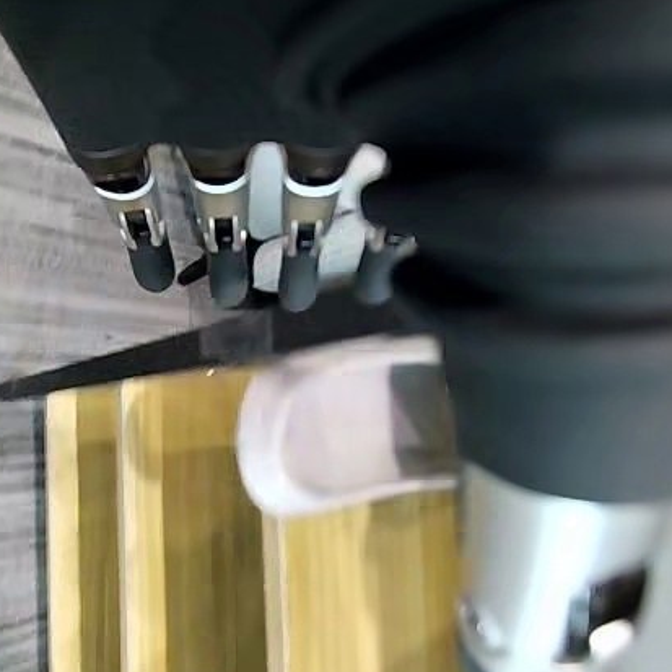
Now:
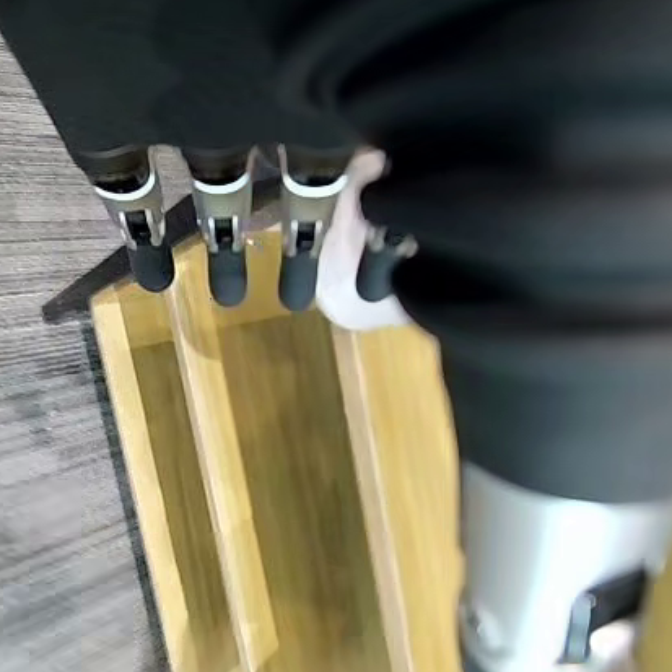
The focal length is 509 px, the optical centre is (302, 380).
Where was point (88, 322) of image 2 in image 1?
[42, 406]
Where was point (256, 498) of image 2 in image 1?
[173, 627]
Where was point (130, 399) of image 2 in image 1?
[67, 493]
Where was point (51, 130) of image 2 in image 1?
[45, 217]
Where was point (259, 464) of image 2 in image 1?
[183, 590]
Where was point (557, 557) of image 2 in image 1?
on the gripper
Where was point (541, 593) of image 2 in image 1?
on the gripper
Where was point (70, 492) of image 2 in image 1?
out of view
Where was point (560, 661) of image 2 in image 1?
on the gripper
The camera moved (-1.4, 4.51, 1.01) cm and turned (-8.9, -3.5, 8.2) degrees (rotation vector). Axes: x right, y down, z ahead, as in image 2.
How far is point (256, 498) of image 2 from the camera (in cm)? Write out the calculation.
Same point in image 1: (173, 627)
Lens distortion: small
Corrected for the turn = (173, 627) rotated by (8.9, 3.5, -8.2) degrees = (241, 546)
Shift in y = 546 − 498 = 48 px
Pixels from centre = 546 − 380 = 166 px
Depth = (focal length × move down − pixels from centre × move ahead) / shift = (509 × 4.51 − 166 × 1.01) / 48 = (2295.59 − 167.66) / 48 = 2127.93 / 48 = 44.3 cm
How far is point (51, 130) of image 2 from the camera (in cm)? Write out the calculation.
Same point in image 1: (45, 217)
Lens distortion: small
Corrected for the turn = (45, 217) rotated by (8.9, 3.5, -8.2) degrees = (43, 170)
Shift in y = 170 − 130 = 40 px
Pixels from centre = 170 − 380 = -210 px
Depth = (focal length × move down − pixels from centre × move ahead) / shift = (509 × 4.51 − (-210) × 1.01) / 40 = (2295.59 − (-212.1)) / 40 = 2507.69 / 40 = 62.7 cm
